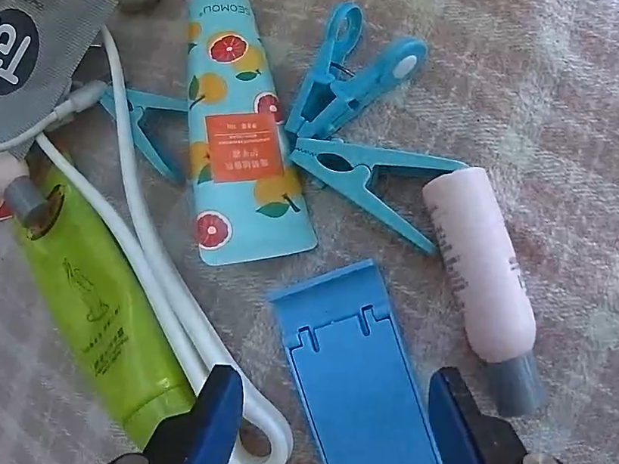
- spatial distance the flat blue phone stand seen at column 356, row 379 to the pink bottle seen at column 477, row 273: 4.8 centimeters.
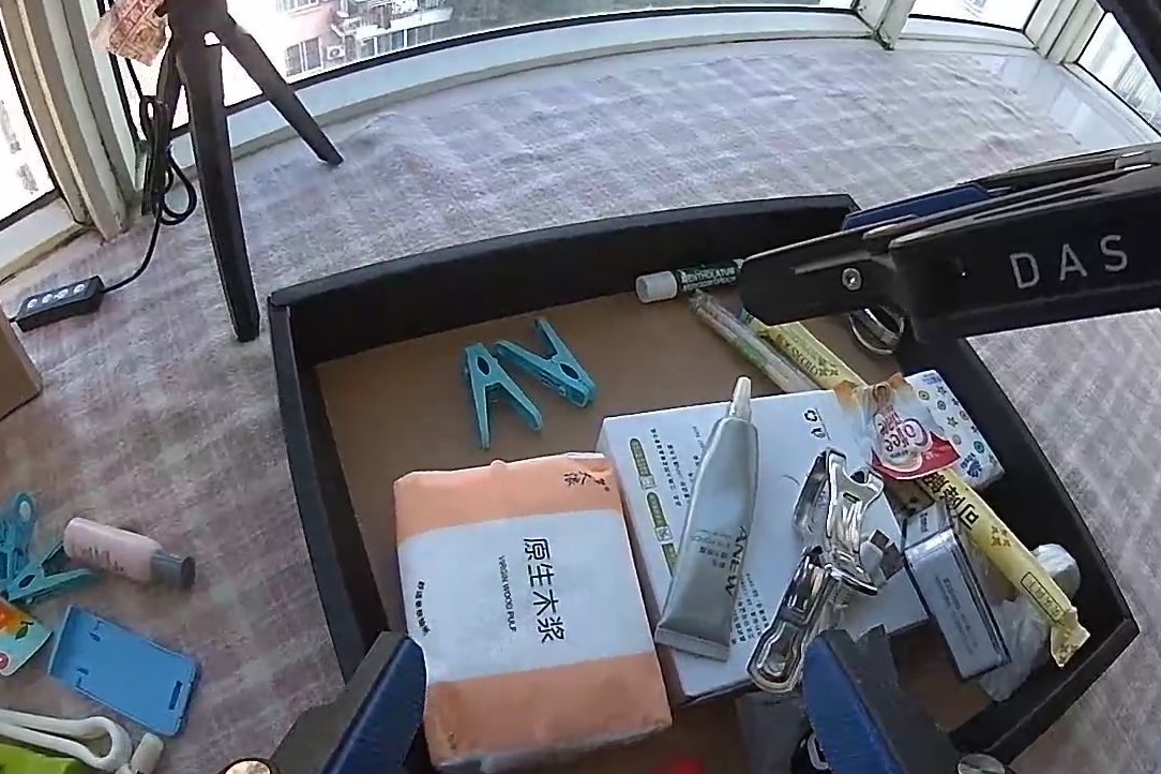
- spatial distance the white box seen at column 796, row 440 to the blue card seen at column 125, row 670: 31.5 centimeters.
